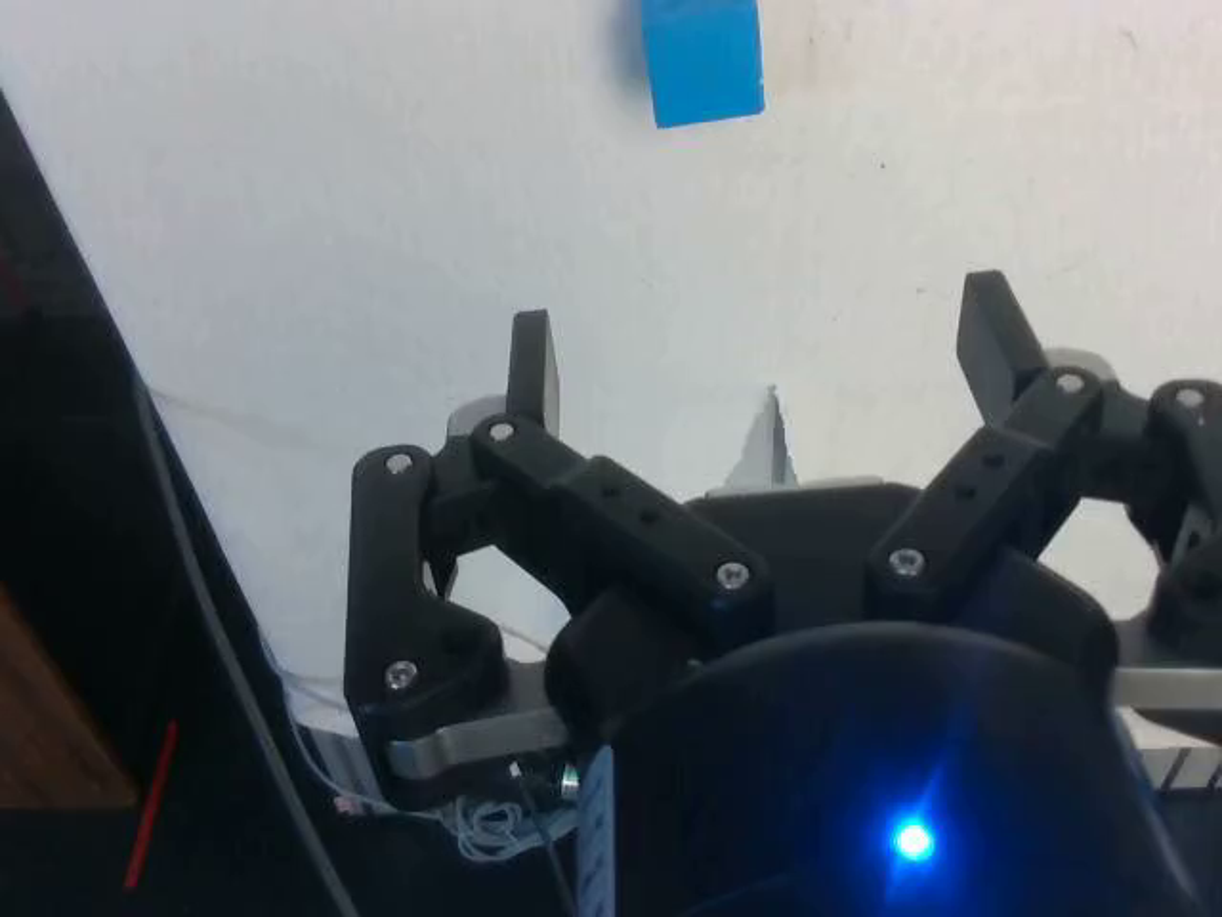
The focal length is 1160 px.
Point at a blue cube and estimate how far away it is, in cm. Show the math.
Location: (701, 42)
Edge pixels: (648, 64), (760, 54)
Size in pixels = √((760 − 648)² + (64 − 54)²) = 112 px
Real size ≈ 4.8 cm
Distance = focal length × real size ÷ size in pixels = 1160 × 4.8 ÷ 112 = 49.7 cm
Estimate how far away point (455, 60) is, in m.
0.549
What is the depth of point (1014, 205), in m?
0.599
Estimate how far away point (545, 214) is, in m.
0.609
